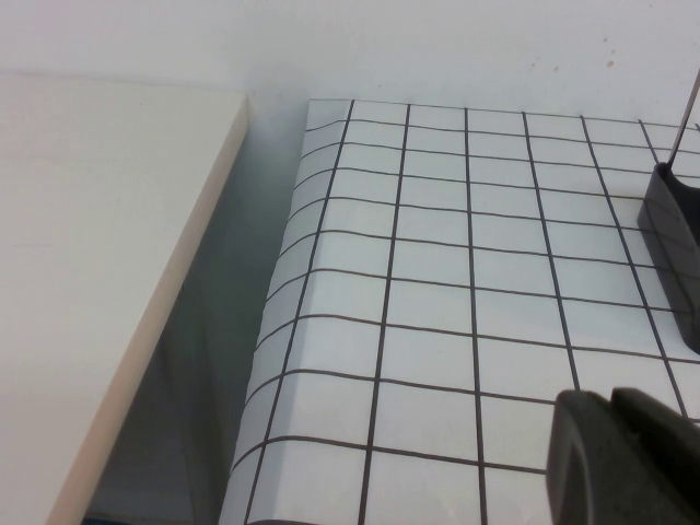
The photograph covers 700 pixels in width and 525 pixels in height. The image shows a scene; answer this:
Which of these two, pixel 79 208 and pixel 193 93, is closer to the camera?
pixel 79 208

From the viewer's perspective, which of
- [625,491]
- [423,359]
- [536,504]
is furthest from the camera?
[423,359]

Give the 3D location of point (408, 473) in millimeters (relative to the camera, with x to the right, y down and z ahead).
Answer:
(26, 85, 278)

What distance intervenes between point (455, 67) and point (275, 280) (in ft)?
0.853

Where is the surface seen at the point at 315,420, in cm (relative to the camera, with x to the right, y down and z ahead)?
(-1.4, 6.7, 29.7)

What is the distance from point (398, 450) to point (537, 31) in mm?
373

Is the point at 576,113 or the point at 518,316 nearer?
the point at 518,316

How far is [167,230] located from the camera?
1.310 feet

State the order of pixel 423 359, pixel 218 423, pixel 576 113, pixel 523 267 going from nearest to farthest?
pixel 423 359, pixel 523 267, pixel 576 113, pixel 218 423

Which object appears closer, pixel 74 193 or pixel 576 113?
pixel 74 193

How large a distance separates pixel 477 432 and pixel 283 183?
367 mm

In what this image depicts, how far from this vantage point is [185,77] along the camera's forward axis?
55.9cm

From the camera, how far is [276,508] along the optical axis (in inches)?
10.37

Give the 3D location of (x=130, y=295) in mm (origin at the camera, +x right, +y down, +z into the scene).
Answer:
(-115, 13, 351)

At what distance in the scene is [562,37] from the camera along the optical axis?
1.703 feet

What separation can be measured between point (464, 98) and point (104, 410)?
1.277ft

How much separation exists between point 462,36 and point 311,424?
1.178 ft

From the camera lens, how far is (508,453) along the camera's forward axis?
289 millimetres

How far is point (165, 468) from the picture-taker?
742mm

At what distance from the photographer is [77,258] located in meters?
0.373

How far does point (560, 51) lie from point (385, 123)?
0.148 metres

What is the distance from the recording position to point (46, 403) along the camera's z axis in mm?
294

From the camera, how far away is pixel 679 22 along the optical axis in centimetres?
50.5
